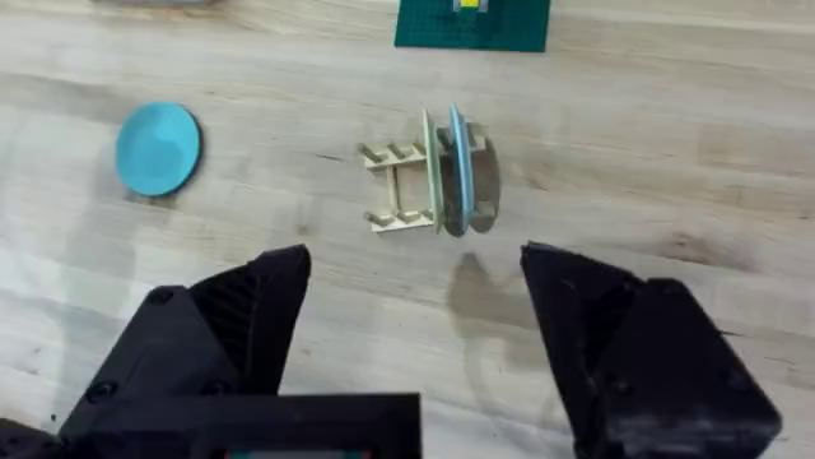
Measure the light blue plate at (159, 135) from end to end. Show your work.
Real size ≈ 11.3 cm
Edge pixels: (157, 102), (157, 194)
Size in pixels = 194 - 102 = 92 px
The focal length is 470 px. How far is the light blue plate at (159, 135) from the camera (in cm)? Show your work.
Depth = focal length · real size / size in pixels = 470 · 11.3 / 92 = 57.7 cm
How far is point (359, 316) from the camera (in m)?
0.488
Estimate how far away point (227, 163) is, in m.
0.540
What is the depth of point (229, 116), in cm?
54.7
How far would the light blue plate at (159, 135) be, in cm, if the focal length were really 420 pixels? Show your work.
Depth = focal length · real size / size in pixels = 420 · 11.3 / 92 = 51.6 cm
